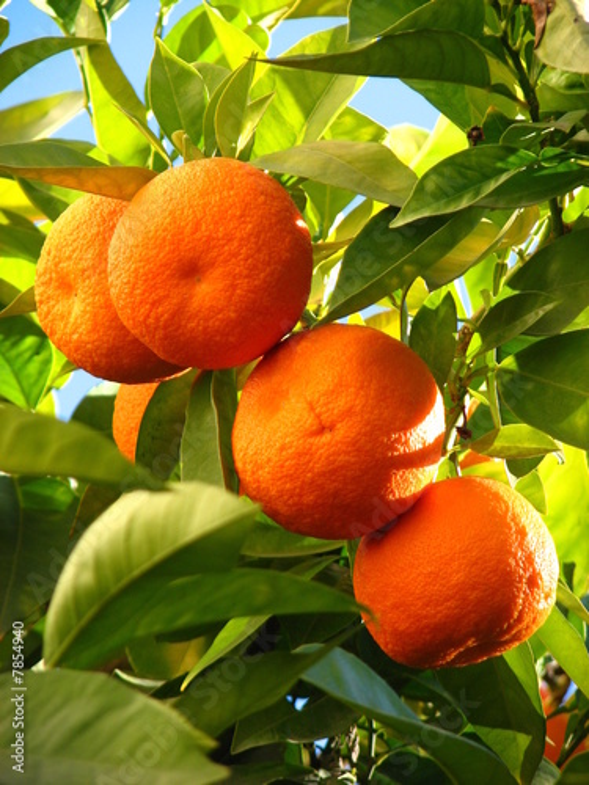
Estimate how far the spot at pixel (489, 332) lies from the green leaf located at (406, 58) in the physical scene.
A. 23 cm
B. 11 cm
B. 11 cm
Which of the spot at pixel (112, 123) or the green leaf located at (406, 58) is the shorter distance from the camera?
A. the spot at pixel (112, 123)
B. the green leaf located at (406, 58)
B. the green leaf located at (406, 58)
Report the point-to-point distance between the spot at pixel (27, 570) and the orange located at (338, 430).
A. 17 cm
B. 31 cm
A. 17 cm
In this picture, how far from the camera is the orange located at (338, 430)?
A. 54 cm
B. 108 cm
A. 54 cm
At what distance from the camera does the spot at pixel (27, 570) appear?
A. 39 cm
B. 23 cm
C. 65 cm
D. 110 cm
C. 65 cm
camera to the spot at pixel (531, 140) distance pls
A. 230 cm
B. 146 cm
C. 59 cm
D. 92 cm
C. 59 cm
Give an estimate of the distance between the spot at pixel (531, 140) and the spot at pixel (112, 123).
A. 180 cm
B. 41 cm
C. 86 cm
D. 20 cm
D. 20 cm
